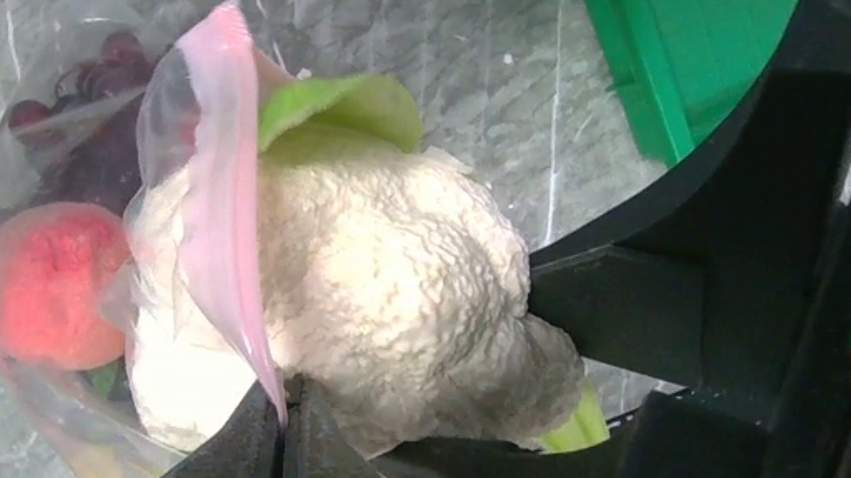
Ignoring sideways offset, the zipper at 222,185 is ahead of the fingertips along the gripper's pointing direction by 0.9 inches.
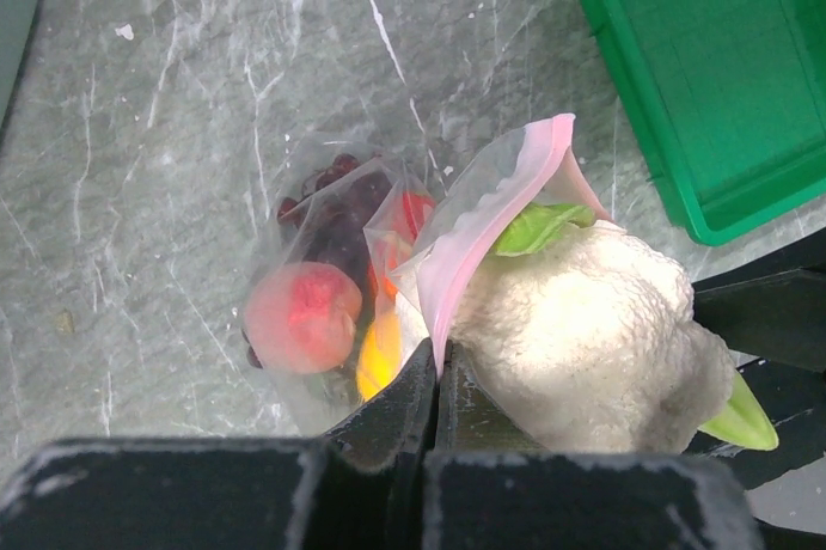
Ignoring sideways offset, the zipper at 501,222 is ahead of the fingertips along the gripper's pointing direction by 0.8 inches.
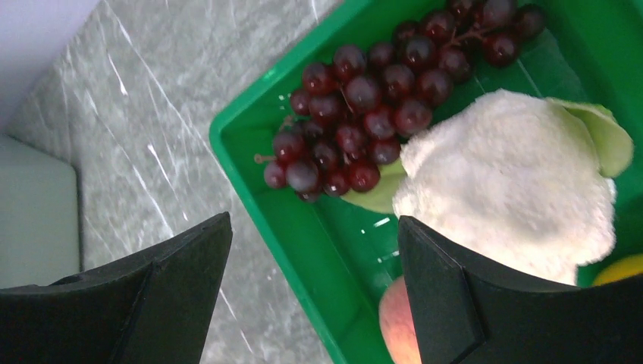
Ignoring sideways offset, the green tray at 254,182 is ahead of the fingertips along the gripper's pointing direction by 2.9 inches.
